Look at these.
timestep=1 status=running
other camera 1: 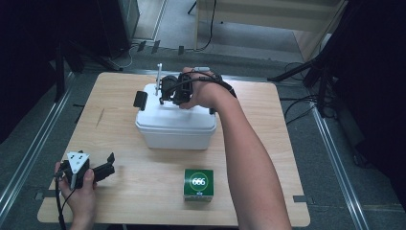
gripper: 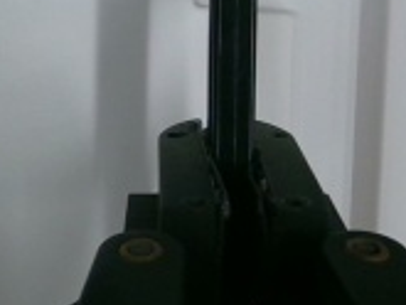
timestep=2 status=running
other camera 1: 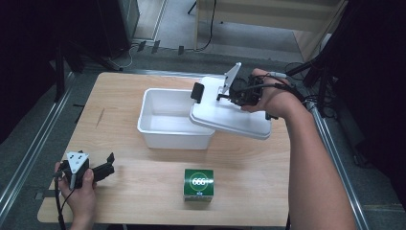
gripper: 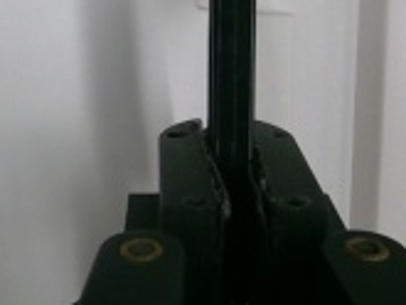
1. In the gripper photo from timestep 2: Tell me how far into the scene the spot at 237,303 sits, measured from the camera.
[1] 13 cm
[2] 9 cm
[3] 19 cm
2
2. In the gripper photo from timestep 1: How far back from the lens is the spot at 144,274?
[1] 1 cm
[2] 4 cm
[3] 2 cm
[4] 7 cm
4
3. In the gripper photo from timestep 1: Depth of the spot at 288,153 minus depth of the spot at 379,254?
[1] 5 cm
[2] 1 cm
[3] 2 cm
3
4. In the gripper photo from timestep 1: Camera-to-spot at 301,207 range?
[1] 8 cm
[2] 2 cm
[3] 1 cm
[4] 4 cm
1
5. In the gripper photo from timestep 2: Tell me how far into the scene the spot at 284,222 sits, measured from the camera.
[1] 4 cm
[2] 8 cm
2
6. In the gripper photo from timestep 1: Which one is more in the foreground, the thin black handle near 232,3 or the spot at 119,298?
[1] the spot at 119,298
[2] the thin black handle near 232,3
1
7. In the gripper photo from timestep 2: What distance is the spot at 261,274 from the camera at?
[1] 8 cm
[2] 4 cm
1
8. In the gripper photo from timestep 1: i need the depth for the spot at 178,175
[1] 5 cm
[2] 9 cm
2
